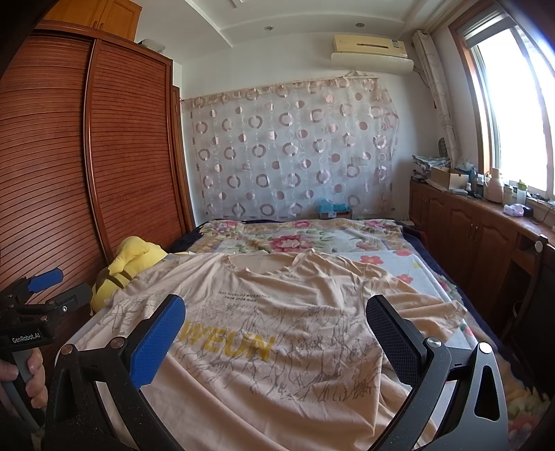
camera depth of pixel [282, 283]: 40 centimeters
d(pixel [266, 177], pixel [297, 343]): 201 centimeters
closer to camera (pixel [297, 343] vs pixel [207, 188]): Pixel [297, 343]
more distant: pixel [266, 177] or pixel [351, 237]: Pixel [266, 177]
